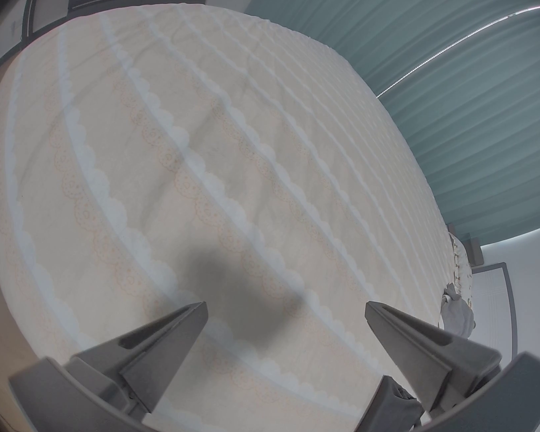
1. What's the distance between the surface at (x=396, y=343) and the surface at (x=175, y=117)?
roughly 22.6cm
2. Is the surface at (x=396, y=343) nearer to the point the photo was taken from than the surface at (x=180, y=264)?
yes
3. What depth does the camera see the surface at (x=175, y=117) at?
roughly 14.2cm
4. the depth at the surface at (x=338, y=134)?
roughly 29.3cm
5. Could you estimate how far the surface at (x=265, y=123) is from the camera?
roughly 19.9cm
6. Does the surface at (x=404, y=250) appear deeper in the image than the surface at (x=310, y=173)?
yes
